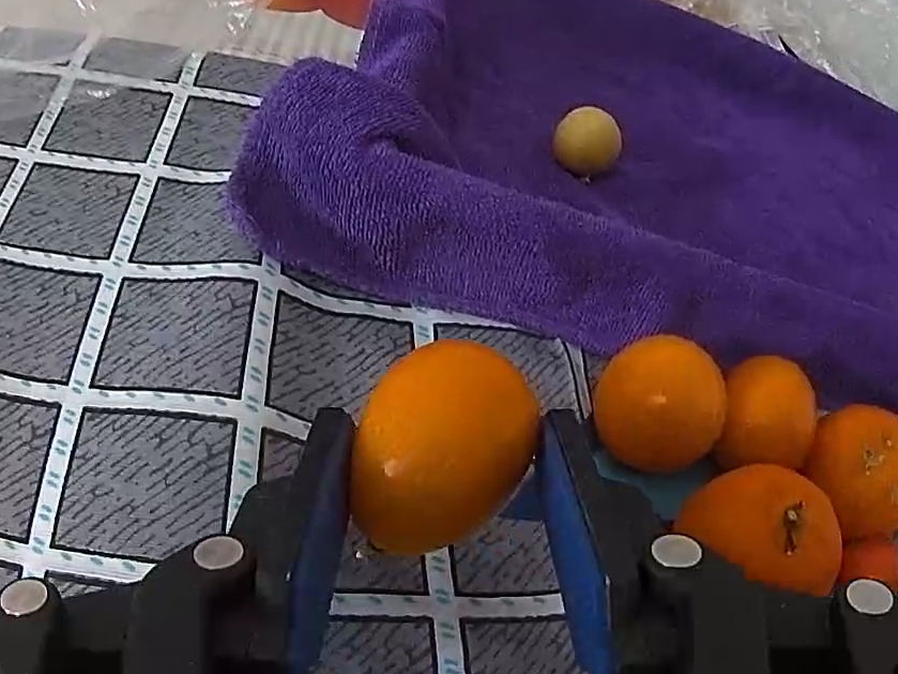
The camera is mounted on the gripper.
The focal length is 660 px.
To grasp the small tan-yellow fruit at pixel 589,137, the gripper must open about 2.5 centimeters.
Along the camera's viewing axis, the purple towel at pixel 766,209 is 25.3 centimeters out.
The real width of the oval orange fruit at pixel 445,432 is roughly 3.9 centimeters.
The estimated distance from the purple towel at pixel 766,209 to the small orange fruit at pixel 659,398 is 14.8 centimeters.
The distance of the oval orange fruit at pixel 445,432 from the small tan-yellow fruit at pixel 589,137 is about 14.5 centimeters.
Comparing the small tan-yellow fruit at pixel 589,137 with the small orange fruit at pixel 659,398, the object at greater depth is the small tan-yellow fruit.
